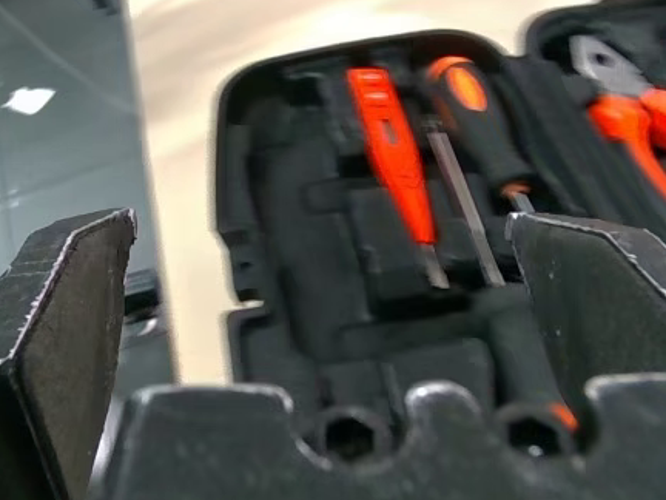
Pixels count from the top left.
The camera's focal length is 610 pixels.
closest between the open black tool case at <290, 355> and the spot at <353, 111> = open black tool case at <290, 355>
